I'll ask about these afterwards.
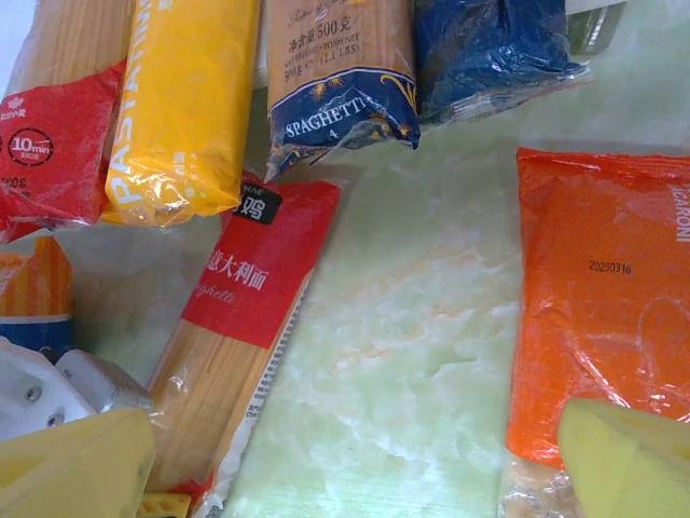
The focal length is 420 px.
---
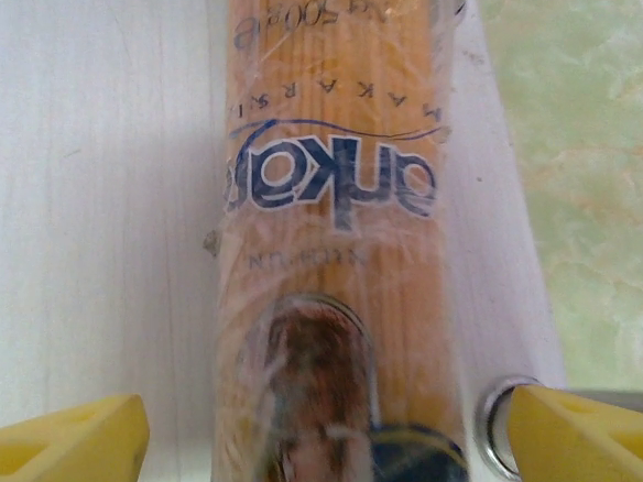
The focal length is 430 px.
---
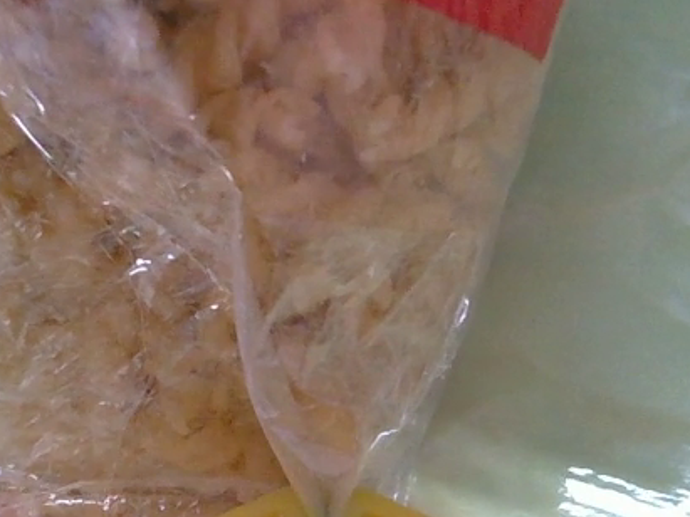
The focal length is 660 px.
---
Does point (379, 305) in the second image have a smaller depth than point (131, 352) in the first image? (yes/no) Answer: Yes.
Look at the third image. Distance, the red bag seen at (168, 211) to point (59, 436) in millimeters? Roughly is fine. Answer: 48mm.
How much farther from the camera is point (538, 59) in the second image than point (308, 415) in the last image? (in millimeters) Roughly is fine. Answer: 153mm.
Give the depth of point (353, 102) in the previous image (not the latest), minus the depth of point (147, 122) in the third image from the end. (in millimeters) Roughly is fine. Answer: -109mm.
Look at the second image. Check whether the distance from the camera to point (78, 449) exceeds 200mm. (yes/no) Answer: No.
